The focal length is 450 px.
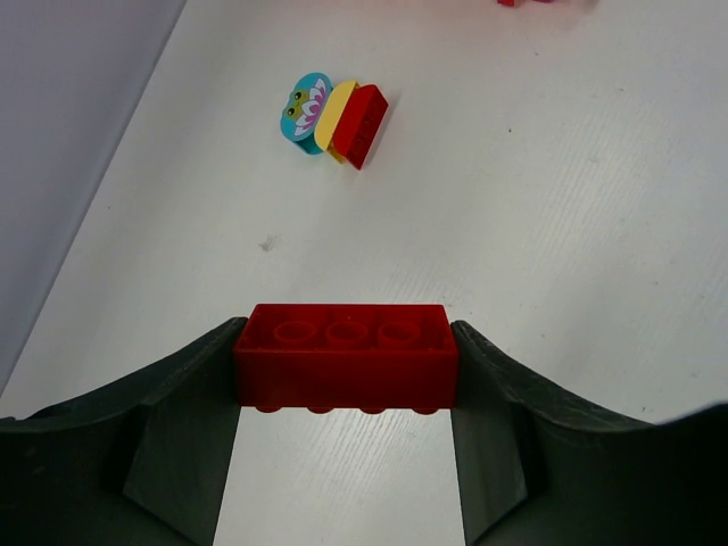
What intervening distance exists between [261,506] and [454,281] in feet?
0.811

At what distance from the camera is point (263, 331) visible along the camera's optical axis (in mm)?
135

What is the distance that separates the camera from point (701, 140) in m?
0.286

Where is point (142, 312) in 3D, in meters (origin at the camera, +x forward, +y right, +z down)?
(0.460, -0.225, 0.033)

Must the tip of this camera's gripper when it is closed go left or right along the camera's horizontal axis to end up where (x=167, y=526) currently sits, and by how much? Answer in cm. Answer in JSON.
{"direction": "left", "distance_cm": 3.3}

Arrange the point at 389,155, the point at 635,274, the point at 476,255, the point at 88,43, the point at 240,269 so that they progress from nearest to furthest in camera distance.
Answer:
1. the point at 635,274
2. the point at 476,255
3. the point at 389,155
4. the point at 240,269
5. the point at 88,43

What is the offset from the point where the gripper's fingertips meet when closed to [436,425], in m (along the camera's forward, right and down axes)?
(0.176, 0.062, 0.090)

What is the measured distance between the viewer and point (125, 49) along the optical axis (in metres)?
0.511

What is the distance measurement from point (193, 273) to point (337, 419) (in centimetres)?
20.6

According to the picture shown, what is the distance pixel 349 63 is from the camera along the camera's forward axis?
1.333 feet

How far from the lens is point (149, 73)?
0.523m

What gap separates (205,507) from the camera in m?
0.108

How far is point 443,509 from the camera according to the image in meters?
0.314

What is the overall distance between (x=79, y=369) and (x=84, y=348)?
23 millimetres

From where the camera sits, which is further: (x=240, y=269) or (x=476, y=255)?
(x=240, y=269)

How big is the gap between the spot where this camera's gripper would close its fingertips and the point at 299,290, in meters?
0.244

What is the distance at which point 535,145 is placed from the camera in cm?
32.8

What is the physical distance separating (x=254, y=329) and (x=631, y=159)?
29.1 centimetres

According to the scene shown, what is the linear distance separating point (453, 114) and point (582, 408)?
324mm

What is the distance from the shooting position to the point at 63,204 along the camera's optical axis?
1.733ft

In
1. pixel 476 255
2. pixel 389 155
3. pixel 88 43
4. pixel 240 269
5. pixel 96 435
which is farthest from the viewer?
pixel 88 43

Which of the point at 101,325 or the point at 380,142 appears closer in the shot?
the point at 380,142

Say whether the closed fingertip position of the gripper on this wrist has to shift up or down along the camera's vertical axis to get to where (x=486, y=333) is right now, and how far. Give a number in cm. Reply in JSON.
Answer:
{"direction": "down", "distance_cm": 2.2}

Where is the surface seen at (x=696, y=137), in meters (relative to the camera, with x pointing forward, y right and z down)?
(0.287, 0.221, -0.094)

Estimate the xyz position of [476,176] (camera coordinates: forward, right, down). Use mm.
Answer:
(343, 90, -80)

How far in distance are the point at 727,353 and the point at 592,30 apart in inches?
9.51

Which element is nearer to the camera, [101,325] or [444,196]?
[444,196]
